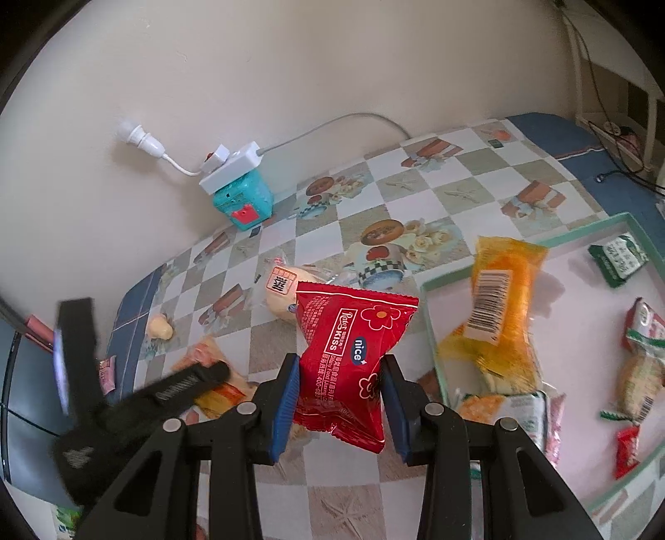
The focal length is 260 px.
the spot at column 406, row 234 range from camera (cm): 28
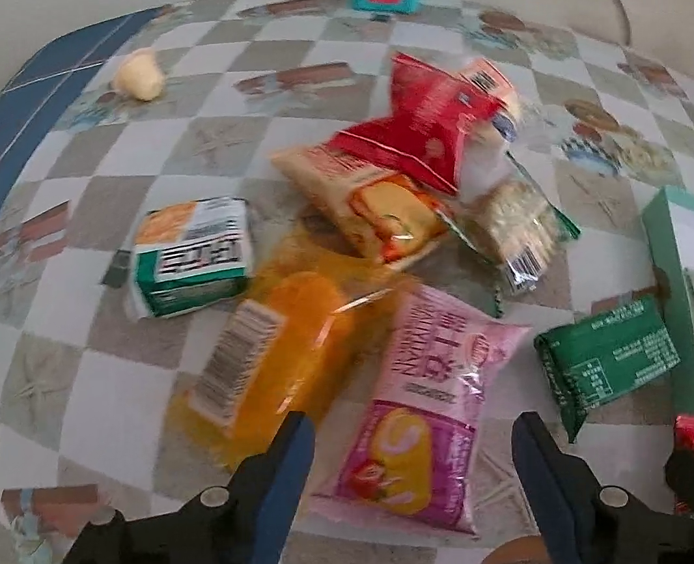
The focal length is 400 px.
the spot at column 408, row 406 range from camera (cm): 14
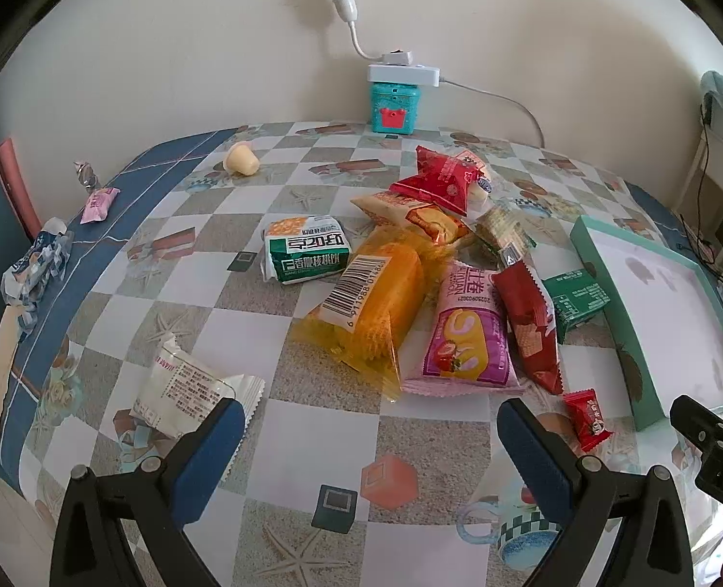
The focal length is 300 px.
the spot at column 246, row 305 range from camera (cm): 21
